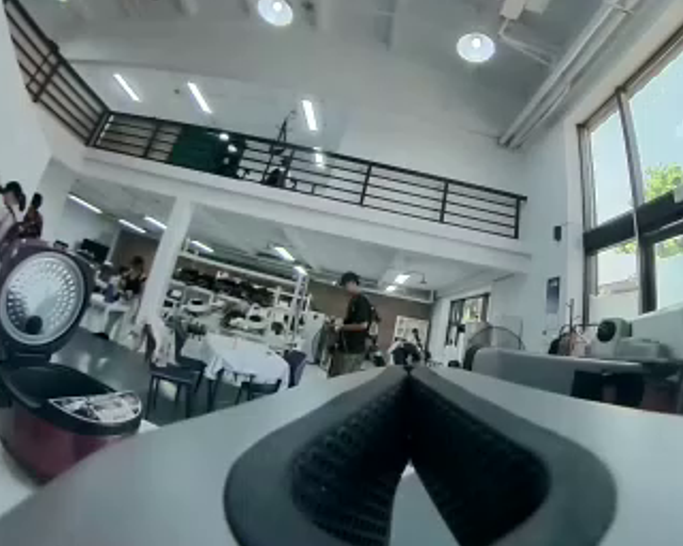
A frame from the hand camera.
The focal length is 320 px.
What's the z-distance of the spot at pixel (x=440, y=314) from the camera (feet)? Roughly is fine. 26 ft, roughly.
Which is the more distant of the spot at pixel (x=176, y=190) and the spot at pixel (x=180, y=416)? The spot at pixel (x=176, y=190) is more distant.
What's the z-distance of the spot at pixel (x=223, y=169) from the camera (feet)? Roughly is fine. 17 ft or so.
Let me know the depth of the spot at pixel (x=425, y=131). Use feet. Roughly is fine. About 17 ft from the camera.
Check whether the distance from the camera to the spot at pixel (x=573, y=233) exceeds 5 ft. Yes.
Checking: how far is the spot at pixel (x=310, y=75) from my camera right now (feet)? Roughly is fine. Somewhere near 17 ft.
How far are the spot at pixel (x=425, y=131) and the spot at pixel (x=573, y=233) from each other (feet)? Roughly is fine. Close to 10 ft.
